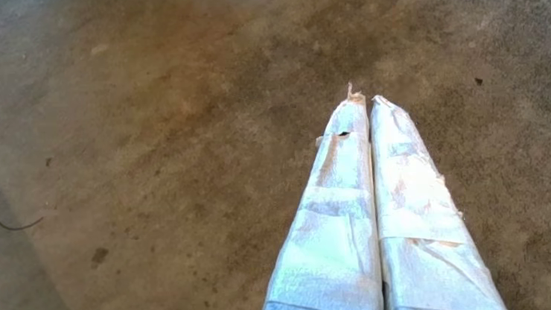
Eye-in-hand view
Tell me which of the surface at (33, 3) and the surface at (203, 156) is more distant from the lens. Reply in plain English. -> The surface at (33, 3) is the more distant one.
What depth would a depth sensor at the camera report for the surface at (204, 67)? Reply in plain English. -> Somewhere near 80.0 centimetres.
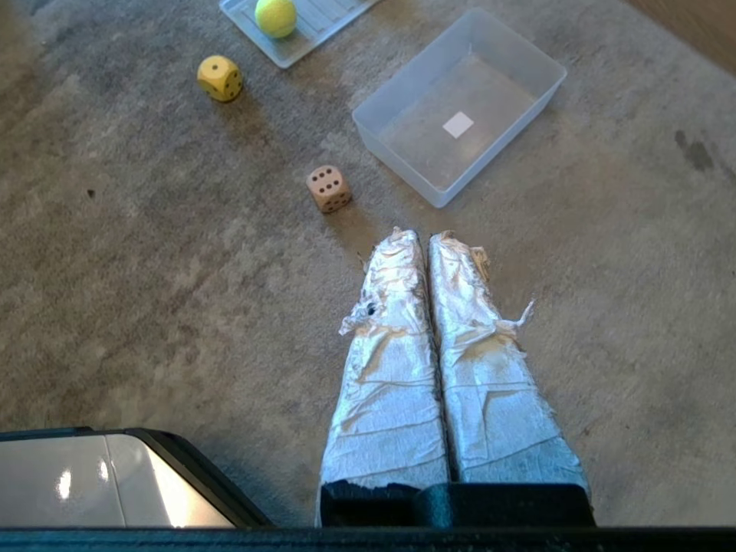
Tell me which of the surface at (214, 34) and the surface at (225, 462) is more distant from the lens. Reply in plain English. -> The surface at (214, 34) is the more distant one.
What depth would a depth sensor at the camera report for the surface at (624, 482)? Reply in plain English. -> Somewhere near 59.7 centimetres.
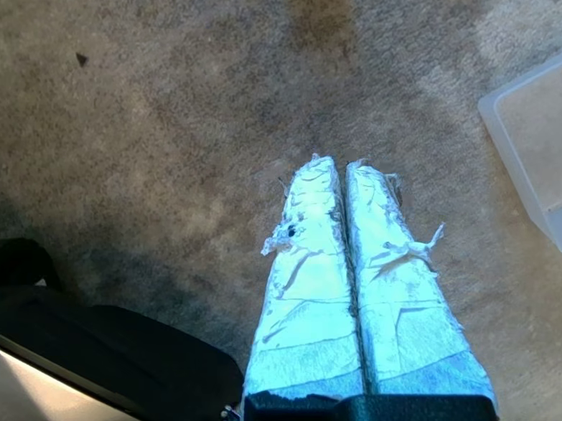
What depth would a depth sensor at the camera report for the surface at (496, 183)? Reply in plain English. -> Somewhere near 50.6 centimetres.
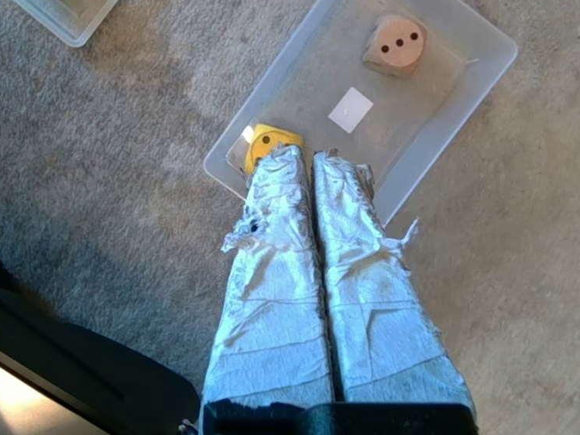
What depth would a depth sensor at the camera report for the tan die located at (395, 45)? Reply in plain English. -> Somewhere near 47.3 centimetres.
